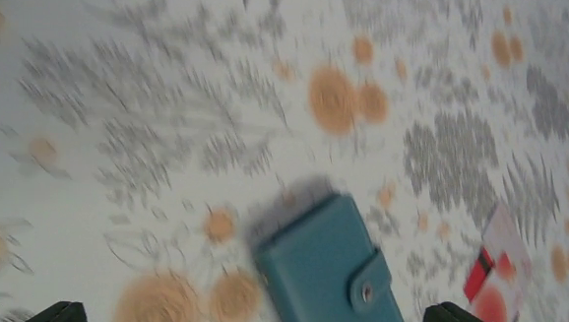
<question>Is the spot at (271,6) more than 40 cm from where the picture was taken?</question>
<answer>No</answer>
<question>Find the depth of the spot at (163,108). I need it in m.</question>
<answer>~0.203 m</answer>
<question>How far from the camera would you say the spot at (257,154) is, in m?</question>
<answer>~0.236 m</answer>
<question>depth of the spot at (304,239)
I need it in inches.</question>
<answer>~8.8 in</answer>
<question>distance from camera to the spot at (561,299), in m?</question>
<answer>~0.472 m</answer>
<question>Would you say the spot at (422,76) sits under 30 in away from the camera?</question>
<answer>Yes</answer>
